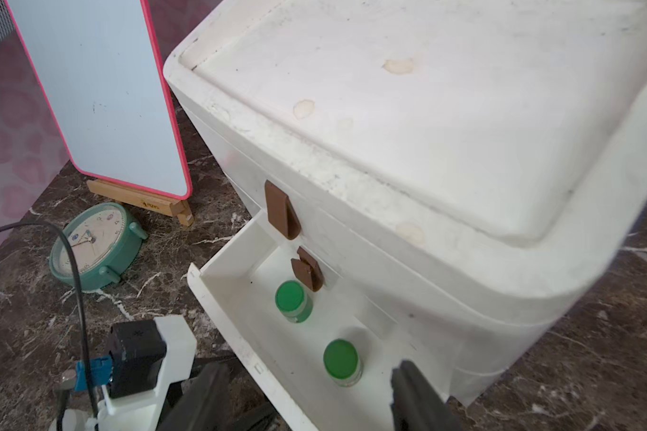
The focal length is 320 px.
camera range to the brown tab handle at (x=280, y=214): 19 centimetres
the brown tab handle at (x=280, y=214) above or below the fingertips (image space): Above
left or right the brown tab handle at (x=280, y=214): Left
